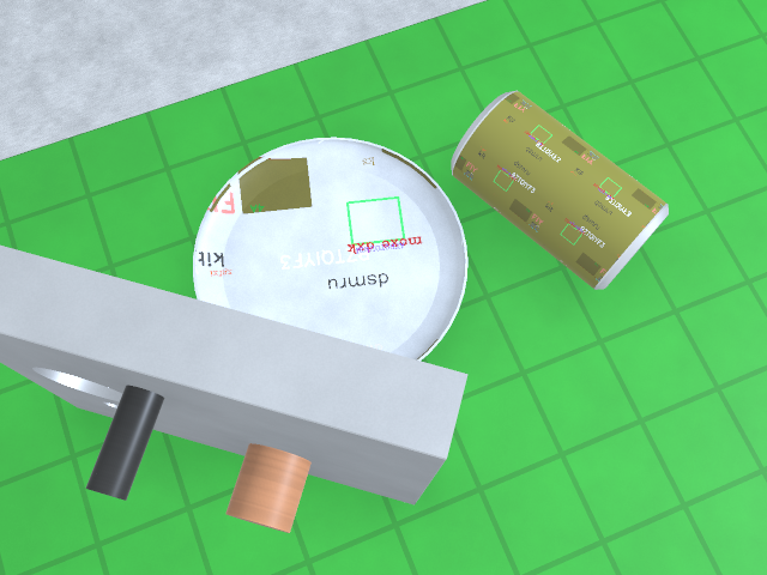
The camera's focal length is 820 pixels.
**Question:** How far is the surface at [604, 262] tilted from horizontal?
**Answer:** 58°

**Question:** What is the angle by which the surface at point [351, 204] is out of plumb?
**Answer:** 90°

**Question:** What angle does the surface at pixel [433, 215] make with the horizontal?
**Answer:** 21°

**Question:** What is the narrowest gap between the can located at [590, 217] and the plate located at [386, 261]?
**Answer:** 1.1 cm

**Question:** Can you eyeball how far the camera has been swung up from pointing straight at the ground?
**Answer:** 19°

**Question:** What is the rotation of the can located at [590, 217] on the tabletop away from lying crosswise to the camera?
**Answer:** 42°

